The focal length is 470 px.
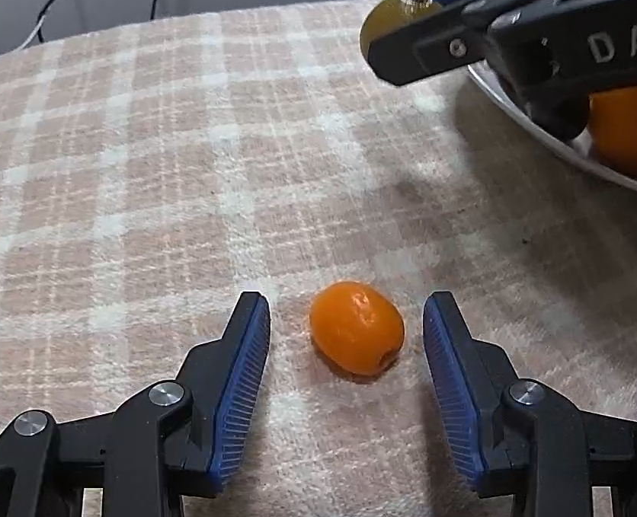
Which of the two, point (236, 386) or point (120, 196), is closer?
point (236, 386)

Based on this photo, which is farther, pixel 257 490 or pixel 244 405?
pixel 257 490

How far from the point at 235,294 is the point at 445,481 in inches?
3.36

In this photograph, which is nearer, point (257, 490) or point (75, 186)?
point (257, 490)

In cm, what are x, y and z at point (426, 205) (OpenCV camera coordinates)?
(4.1, -2.0, 17.5)

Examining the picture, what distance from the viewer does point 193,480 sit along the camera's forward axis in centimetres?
7.0

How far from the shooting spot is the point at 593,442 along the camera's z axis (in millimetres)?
68

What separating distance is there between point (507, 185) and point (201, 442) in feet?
0.52

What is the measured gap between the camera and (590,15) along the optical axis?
6.1 centimetres

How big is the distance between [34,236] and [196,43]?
13.7 cm

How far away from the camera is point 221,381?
88mm

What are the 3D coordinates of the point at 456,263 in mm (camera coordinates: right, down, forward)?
(48, 3, 160)

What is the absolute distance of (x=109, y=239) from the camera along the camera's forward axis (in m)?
0.16

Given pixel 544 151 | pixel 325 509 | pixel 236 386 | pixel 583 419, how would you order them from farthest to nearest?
1. pixel 544 151
2. pixel 325 509
3. pixel 236 386
4. pixel 583 419

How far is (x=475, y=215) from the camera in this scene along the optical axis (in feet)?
0.57

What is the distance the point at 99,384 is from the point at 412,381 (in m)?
0.09

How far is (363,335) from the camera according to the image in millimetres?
120

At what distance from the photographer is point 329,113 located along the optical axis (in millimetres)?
202

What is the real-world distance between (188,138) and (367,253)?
90mm

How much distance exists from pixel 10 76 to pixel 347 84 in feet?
0.64

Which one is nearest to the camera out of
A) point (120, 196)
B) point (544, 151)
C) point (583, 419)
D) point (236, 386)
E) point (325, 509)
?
point (583, 419)

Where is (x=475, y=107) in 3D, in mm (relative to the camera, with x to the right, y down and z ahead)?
(76, -72, 209)

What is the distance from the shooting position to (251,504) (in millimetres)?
111
